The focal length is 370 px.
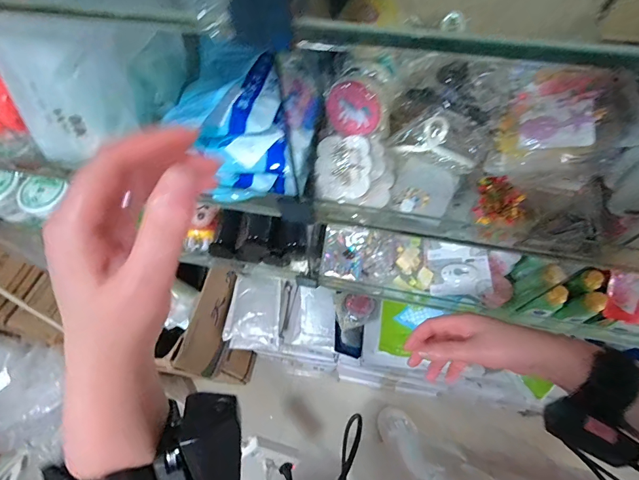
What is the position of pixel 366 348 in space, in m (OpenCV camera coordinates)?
(0.112, 0.256, 0.865)

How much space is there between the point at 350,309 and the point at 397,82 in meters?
0.54

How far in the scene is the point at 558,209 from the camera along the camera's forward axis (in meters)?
0.44

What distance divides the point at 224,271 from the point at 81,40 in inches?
25.56

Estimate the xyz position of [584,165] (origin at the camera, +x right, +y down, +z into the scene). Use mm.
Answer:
(266, -75, 369)

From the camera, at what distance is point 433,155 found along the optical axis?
0.47 meters

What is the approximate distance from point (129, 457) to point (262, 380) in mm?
1135

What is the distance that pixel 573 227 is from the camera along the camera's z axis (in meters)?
0.44

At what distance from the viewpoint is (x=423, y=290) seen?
2.136 ft

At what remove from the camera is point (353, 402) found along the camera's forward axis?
1284 mm

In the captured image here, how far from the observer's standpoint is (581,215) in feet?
1.45

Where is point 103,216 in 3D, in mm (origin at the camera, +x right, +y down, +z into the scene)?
(-99, -11, 168)

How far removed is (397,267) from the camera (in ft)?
2.16

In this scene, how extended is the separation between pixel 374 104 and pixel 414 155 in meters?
0.08

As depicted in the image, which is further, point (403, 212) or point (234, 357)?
point (234, 357)

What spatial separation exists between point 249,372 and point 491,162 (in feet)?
3.49

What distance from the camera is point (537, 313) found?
607 mm

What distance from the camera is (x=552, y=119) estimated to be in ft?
1.34

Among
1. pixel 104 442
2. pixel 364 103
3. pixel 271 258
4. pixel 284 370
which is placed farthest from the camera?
pixel 284 370

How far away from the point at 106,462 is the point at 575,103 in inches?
20.27

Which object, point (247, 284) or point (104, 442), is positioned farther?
point (247, 284)

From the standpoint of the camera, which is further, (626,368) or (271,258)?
(271,258)

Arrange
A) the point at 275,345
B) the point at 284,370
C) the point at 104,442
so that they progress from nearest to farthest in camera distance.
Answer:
the point at 104,442
the point at 275,345
the point at 284,370
